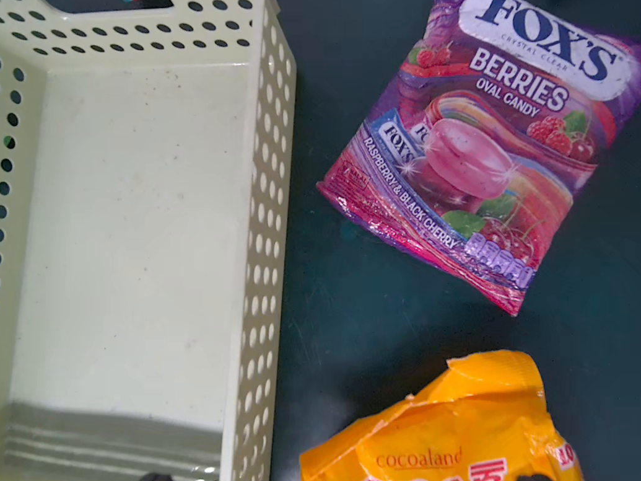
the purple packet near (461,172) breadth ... 122 mm
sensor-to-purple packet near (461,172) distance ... 238 mm
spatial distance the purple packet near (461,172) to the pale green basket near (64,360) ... 284 mm
